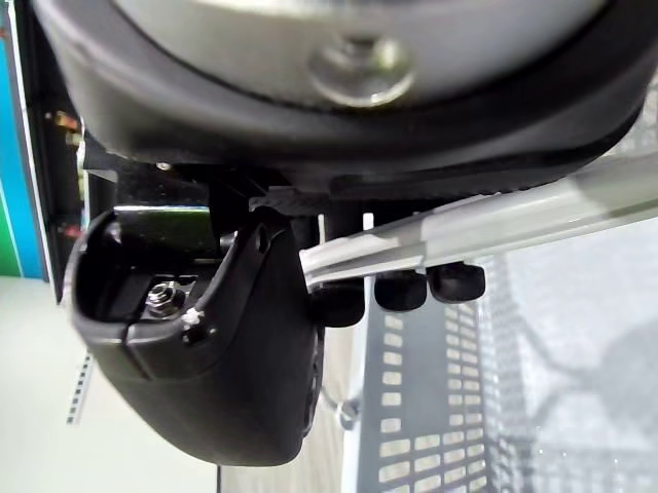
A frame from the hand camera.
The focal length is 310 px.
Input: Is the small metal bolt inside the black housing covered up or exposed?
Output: The bolt is exposed, sitting in an open recess of the black housing.
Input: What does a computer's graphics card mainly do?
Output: It processes and renders images so they can be shown on a display.
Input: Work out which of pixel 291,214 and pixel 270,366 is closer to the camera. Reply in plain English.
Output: The nearer to the camera, of pixel 291,214 and pixel 270,366, is pixel 270,366.
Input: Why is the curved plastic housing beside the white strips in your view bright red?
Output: That housing isn't red; it's black.
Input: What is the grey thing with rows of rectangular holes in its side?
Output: It looks like a grey plastic basket or crate with slotted sides.
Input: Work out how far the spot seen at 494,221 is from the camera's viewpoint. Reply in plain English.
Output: From where the picture was taken, the spot seen at 494,221 is about 7.5 centimetres away.
